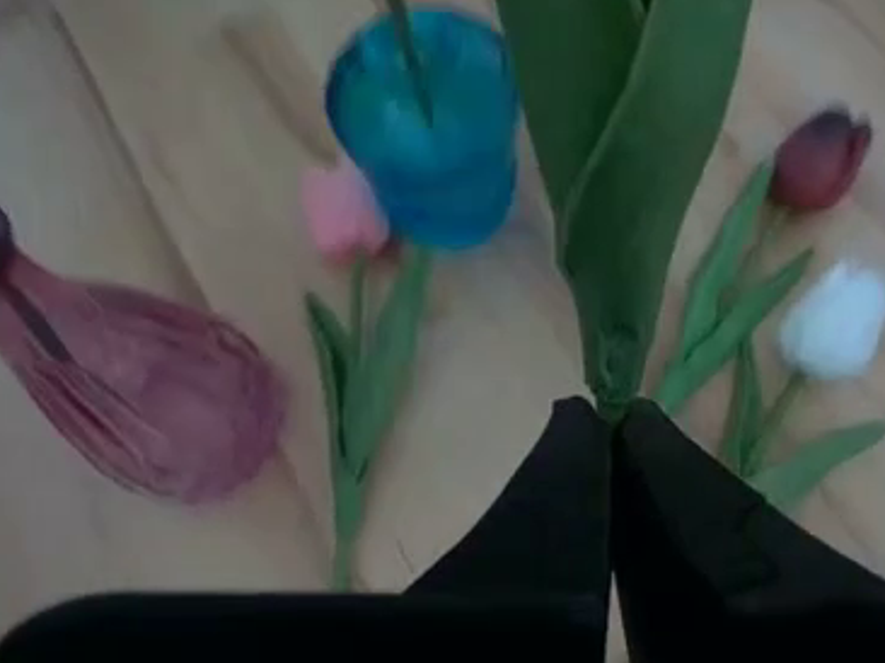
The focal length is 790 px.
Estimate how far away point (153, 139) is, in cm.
36.4
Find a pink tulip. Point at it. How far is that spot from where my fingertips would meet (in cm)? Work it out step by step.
Where the fingertips would meet: pixel (613, 430), depth ≈ 10.9 cm
Pink tulip: pixel (344, 214), depth ≈ 32.0 cm
Ahead = object depth − fingertip depth = 32.0 − 10.9 = 21.1 cm
Right of the fingertips ≈ -8.9 cm
Down from the fingertips ≈ -5.2 cm
Total distance = √(ahead² + right² + down²) = √(21.1² + (-8.9)² + (-5.2)²) = 23.5 cm
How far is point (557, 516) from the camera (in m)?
0.070
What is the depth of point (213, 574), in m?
0.284
